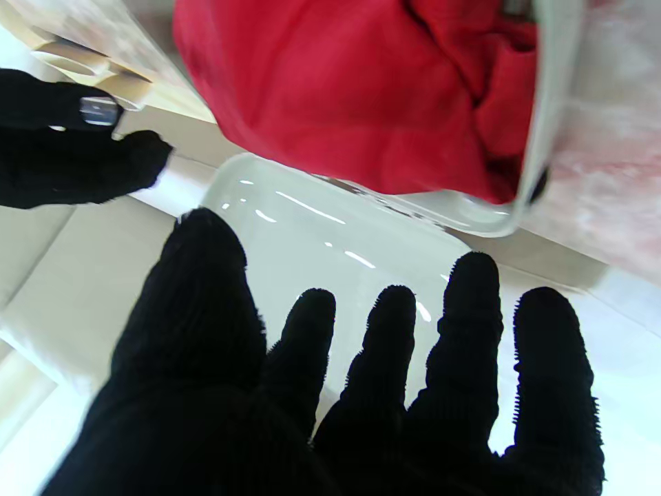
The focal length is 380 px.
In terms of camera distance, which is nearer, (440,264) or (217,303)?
(217,303)

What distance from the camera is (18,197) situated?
0.663 feet

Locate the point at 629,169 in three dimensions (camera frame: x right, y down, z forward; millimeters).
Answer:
(174, -46, 223)

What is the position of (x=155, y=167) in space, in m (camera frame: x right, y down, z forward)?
(-0.118, -0.054, 0.250)

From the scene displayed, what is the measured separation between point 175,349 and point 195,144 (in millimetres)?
497

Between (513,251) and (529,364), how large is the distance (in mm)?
294

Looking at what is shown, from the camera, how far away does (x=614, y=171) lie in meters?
0.232

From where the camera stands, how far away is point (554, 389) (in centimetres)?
10.1

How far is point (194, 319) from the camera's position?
65mm

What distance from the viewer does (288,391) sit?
11.2 cm

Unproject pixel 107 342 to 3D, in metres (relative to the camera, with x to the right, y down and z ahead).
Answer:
(-0.236, 0.099, 0.387)

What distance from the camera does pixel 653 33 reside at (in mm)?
159

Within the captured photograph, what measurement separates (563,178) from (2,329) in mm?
590

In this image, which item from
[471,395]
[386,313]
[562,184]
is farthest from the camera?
[562,184]

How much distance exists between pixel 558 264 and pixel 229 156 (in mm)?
393

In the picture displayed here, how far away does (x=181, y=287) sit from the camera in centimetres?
6.8

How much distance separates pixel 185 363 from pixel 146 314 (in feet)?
0.040

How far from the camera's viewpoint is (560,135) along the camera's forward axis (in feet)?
0.758

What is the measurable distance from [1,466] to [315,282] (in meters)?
0.380

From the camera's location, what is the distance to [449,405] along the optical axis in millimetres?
104

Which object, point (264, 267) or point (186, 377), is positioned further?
point (264, 267)

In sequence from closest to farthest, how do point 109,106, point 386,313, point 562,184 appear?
point 386,313 → point 109,106 → point 562,184
